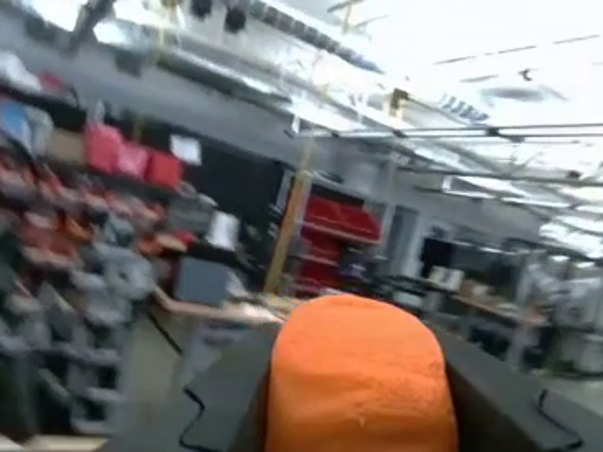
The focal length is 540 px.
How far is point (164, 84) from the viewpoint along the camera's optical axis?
15.310 feet

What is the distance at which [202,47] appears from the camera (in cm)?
441.6

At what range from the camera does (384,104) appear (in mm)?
5252

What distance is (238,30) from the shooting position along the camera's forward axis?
4.533 m

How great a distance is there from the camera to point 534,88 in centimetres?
456.2

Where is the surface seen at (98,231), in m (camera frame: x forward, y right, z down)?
(2.210, -0.848, 0.025)

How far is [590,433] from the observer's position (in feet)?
0.201

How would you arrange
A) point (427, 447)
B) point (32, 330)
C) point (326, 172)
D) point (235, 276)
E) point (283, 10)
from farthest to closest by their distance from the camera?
point (326, 172) > point (283, 10) > point (235, 276) > point (32, 330) > point (427, 447)

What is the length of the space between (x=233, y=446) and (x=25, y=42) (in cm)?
485.6

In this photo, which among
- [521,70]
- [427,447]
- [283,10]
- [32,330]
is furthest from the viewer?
[521,70]

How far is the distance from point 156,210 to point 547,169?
14.519 ft

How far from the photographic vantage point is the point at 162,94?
183.68 inches

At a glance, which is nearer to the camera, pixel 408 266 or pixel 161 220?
pixel 161 220

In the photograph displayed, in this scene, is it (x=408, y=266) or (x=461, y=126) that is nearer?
(x=461, y=126)

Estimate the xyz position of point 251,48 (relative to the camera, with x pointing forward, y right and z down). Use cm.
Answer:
(457.0, -42.2, -149.0)

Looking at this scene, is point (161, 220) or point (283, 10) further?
point (283, 10)

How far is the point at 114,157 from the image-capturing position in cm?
220.5

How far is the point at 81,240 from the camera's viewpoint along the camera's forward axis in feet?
7.174

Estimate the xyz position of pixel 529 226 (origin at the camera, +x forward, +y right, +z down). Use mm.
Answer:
(5811, 2447, 13)

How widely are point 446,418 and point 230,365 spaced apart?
34 mm

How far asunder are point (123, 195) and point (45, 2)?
255.1 centimetres

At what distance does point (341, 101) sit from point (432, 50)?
99.0 centimetres

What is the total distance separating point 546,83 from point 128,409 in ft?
13.102
